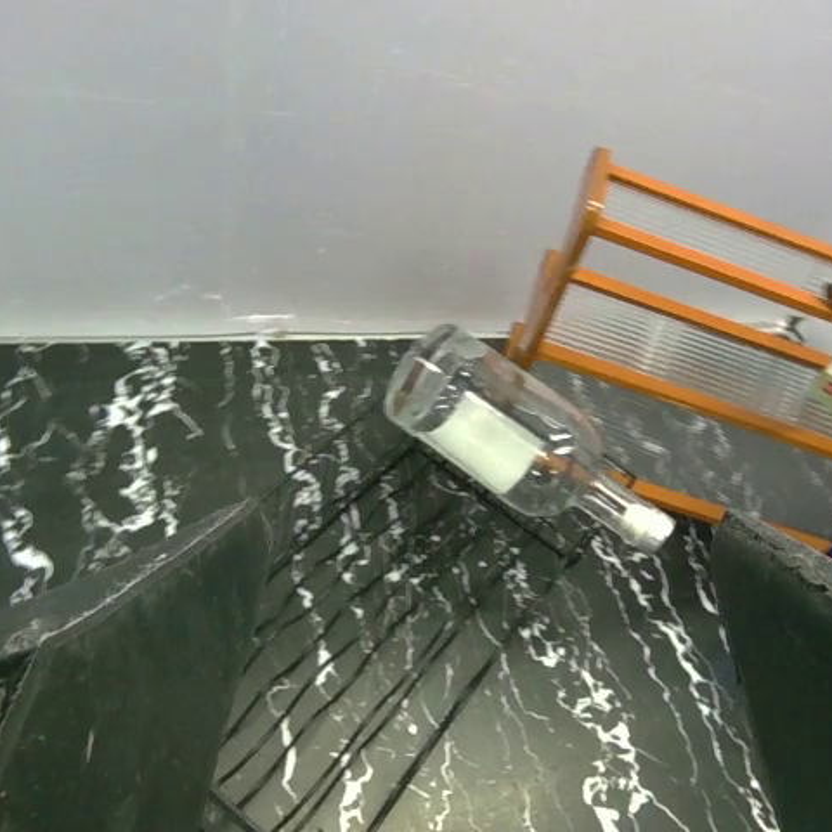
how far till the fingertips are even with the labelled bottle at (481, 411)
296 millimeters
